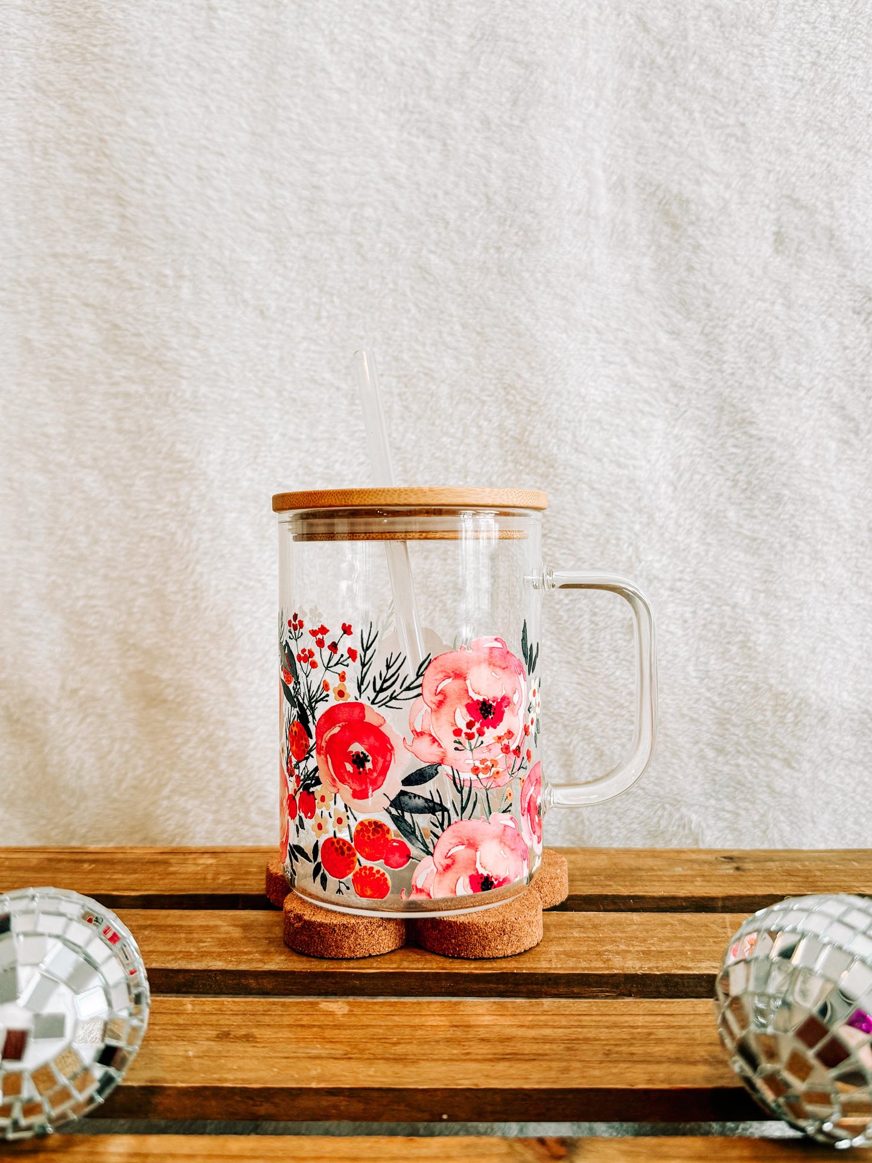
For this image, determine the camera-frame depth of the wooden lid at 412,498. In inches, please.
16.1 in

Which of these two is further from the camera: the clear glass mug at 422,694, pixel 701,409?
pixel 701,409

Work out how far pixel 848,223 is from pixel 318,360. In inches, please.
8.9 in

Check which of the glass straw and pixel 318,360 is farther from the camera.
pixel 318,360

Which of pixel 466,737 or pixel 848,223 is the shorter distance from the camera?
pixel 466,737

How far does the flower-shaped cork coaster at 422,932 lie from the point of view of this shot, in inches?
17.1 in

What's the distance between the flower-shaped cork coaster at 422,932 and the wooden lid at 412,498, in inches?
5.4 in

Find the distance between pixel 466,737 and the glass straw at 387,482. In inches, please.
3.4 in

